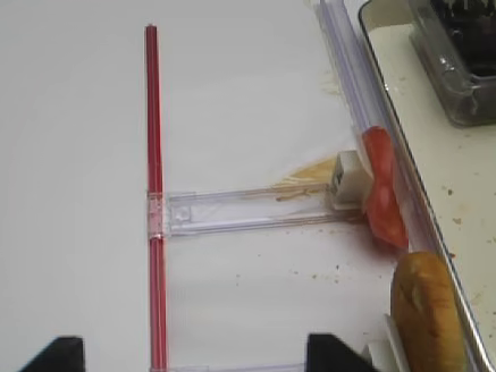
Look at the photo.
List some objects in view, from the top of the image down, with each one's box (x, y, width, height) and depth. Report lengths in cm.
- red plastic object: [362, 127, 47, 123], 35.1 cm
- clear plastic rail: [149, 151, 222, 86], 38.5 cm

